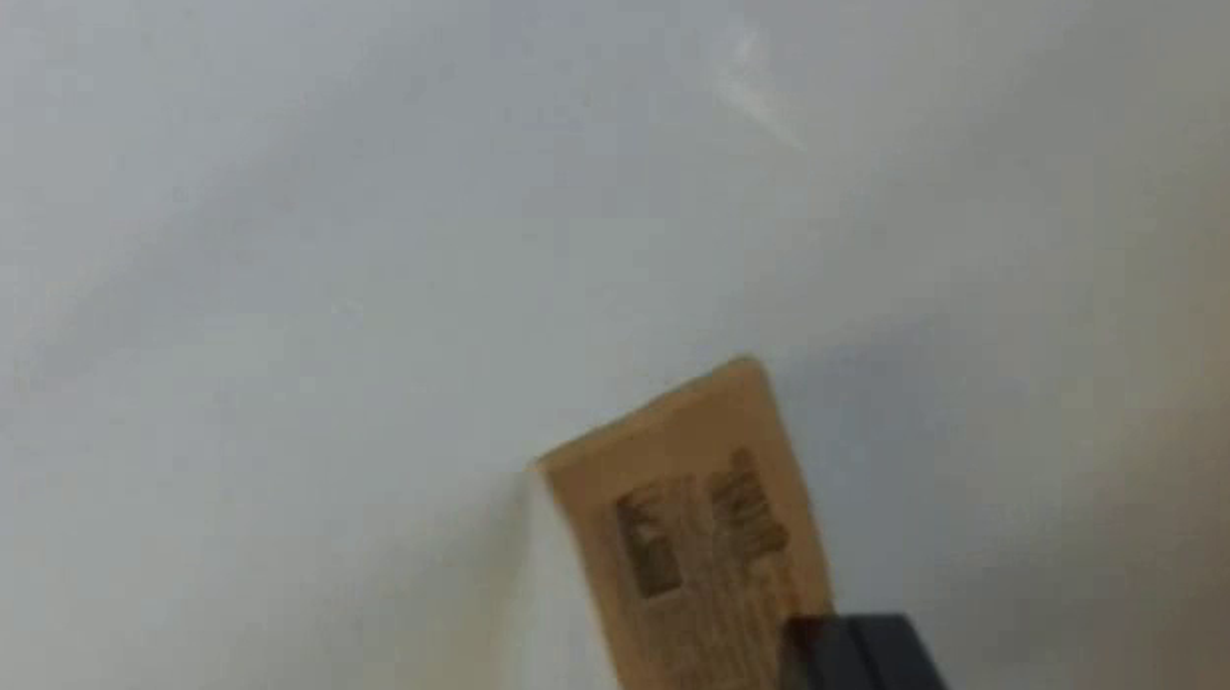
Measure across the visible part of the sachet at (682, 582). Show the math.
Real span ≈ 3.1 cm
Opposite edges: (596, 615), (818, 533)
Span in the image = sqrt((818 - 596)^2 + (615 - 533)^2) = 237 px
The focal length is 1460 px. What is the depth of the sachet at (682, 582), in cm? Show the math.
Distance from the camera = focal length * real span / span in the image = 1460 * 3.1 / 237 = 19.1 cm
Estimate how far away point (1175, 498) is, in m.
0.239
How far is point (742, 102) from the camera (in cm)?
20.4
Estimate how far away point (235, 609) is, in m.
0.213
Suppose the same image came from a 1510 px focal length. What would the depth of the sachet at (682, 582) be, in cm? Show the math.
Distance from the camera = focal length * real span / span in the image = 1510 * 3.1 / 237 = 19.8 cm
